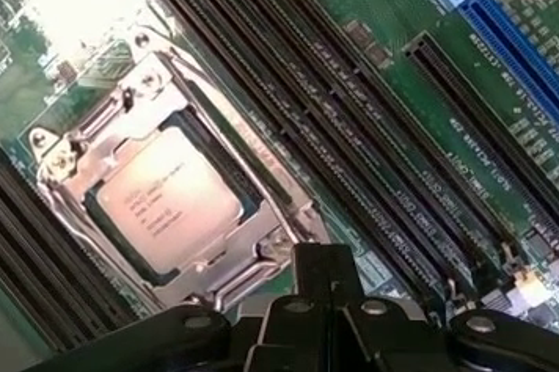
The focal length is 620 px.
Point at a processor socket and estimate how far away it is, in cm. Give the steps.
Location: (164, 182)
Edges: (97, 106), (257, 287)
Span in pixels = √((257 − 97)² + (287 − 106)²) = 242 px
True span ≈ 8.2 cm
Depth = focal length × true span / span in pixels = 620 × 8.2 / 242 = 21.0 cm
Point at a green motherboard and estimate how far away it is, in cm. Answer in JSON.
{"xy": [24, 25], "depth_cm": 21.8}
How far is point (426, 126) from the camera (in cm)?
19.0
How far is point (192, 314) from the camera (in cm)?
10.7
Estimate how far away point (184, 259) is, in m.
0.211
